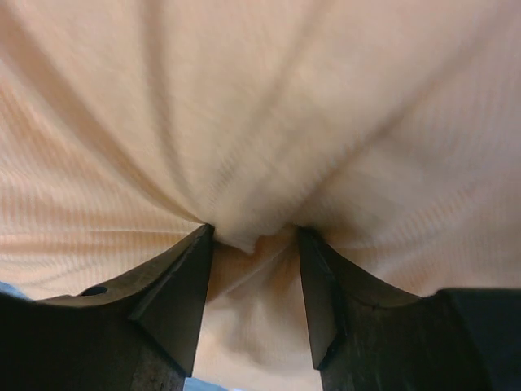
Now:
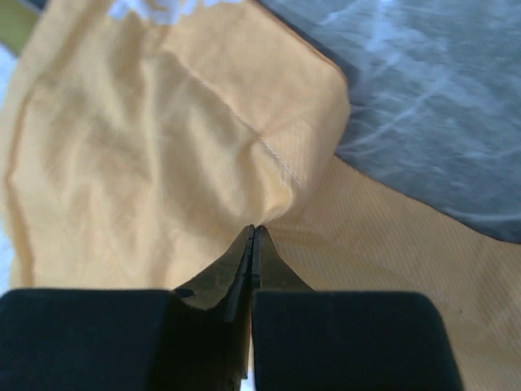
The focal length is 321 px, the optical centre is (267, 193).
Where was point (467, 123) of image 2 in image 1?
out of view
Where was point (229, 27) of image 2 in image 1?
out of view
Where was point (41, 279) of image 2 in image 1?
out of view
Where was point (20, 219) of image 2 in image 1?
out of view
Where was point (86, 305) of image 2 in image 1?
on the gripper
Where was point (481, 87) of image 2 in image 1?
out of view
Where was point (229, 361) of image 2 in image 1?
on the gripper
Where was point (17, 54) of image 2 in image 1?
out of view
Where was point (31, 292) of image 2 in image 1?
on the gripper
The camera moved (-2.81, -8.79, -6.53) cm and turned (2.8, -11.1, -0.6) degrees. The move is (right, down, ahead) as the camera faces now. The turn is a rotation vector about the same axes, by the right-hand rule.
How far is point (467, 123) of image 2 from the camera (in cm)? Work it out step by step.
Same point in image 1: out of view, so can't triangulate
Depth by eye ≈ 15.0 cm
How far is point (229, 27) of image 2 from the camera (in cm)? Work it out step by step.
Same point in image 1: out of view, so can't triangulate
Depth by eye ≈ 17.1 cm
